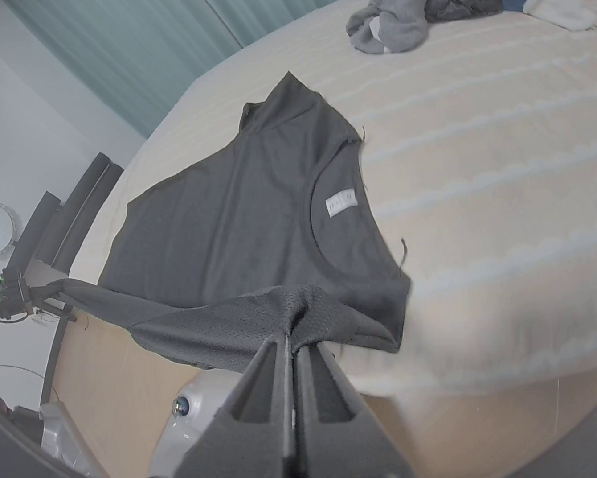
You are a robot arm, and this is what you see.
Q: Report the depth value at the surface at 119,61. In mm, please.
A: 1306 millimeters
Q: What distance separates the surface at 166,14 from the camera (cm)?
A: 102.5 centimeters
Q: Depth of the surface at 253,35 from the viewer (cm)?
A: 120.3 centimeters
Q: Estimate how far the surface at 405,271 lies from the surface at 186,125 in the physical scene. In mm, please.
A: 808 millimeters
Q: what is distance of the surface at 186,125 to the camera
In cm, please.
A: 68.5 centimeters
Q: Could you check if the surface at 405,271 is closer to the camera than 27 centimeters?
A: yep
